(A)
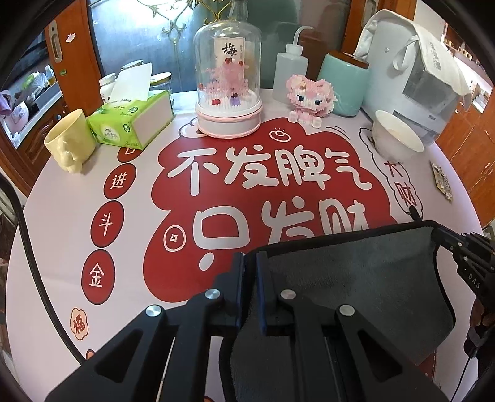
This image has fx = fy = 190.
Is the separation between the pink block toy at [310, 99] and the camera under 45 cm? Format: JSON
{"value": true}
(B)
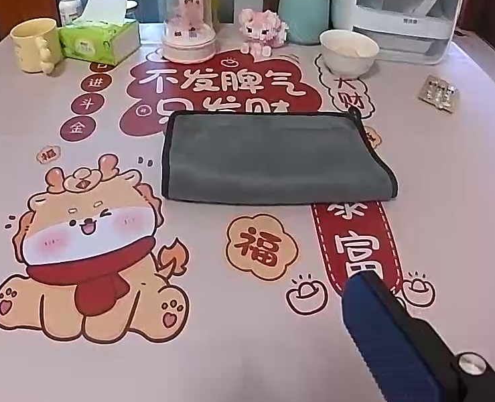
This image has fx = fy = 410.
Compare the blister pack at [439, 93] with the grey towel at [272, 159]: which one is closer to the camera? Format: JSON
{"value": "grey towel"}
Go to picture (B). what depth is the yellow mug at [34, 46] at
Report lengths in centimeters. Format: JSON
{"value_cm": 63.5}
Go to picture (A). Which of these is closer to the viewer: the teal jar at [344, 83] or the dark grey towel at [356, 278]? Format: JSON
{"value": "dark grey towel"}
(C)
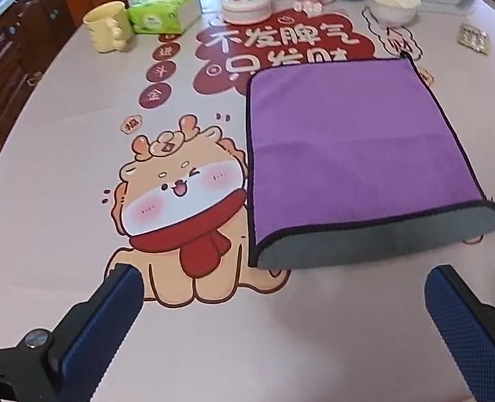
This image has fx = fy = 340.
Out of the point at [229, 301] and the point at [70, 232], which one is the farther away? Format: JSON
{"value": "point at [70, 232]"}
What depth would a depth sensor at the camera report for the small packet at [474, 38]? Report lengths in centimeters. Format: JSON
{"value_cm": 53.5}
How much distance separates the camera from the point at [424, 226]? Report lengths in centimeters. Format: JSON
{"value_cm": 32.4}
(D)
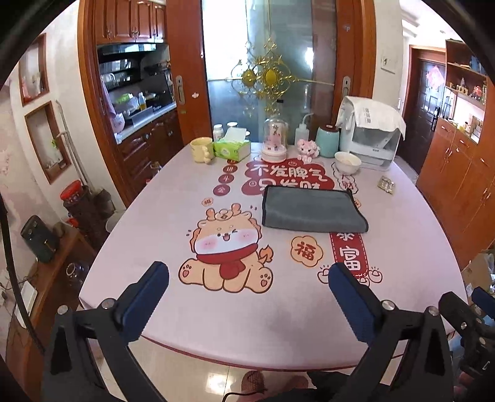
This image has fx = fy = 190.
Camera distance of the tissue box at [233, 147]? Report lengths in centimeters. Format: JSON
{"value_cm": 73.0}
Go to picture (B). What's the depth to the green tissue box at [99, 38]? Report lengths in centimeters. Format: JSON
{"value_cm": 67.8}
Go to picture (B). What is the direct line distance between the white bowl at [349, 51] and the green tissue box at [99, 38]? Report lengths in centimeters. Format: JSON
{"value_cm": 47.2}
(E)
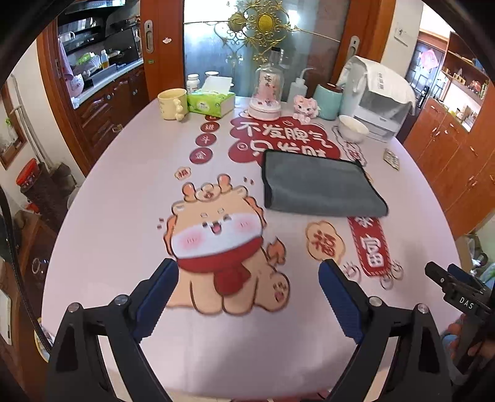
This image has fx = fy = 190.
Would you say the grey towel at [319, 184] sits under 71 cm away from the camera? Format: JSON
{"value": true}
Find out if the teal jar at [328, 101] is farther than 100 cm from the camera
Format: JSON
{"value": false}
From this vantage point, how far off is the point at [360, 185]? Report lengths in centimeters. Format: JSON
{"value_cm": 41.0}
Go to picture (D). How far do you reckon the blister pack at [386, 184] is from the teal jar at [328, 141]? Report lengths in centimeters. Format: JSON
{"value_cm": 31.3}
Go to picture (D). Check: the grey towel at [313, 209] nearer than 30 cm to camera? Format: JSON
{"value": false}
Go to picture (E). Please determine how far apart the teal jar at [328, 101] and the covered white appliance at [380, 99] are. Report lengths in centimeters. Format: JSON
{"value_cm": 20.6}
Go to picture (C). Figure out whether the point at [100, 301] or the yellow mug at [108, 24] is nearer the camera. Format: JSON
{"value": "point at [100, 301]"}
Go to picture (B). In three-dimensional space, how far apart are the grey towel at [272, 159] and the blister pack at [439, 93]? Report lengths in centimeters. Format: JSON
{"value_cm": 42.0}
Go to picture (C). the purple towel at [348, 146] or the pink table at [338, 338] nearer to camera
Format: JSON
{"value": "pink table"}
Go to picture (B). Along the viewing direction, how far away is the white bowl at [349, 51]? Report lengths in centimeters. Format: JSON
{"value_cm": 73.4}
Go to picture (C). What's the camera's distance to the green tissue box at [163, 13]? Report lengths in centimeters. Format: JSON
{"value_cm": 58.4}
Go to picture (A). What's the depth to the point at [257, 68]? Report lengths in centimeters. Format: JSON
{"value_cm": 22.9}
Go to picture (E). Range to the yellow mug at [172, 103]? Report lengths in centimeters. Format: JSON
{"value_cm": 47.1}
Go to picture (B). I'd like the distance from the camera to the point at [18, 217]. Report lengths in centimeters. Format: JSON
{"value_cm": 45.4}
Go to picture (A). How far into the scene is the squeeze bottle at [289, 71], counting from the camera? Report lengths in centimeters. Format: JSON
{"value_cm": 28.1}
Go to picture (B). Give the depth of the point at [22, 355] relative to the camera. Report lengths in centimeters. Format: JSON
{"value_cm": 33.9}
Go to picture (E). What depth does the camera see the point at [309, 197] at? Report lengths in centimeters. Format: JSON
{"value_cm": 35.6}
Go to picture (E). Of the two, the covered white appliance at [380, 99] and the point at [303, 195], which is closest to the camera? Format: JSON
{"value": "point at [303, 195]"}
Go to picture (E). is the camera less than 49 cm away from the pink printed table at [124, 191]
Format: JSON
{"value": true}
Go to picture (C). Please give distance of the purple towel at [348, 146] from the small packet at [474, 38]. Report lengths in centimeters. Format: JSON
{"value_cm": 46.3}
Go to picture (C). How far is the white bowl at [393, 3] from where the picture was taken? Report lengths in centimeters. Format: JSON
{"value_cm": 56.0}
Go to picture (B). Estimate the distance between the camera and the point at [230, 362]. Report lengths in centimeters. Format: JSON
{"value_cm": 36.8}
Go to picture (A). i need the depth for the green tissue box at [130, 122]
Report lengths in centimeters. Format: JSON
{"value_cm": 20.9}
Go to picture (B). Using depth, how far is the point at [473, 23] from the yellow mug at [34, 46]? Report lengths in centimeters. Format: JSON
{"value_cm": 352.7}
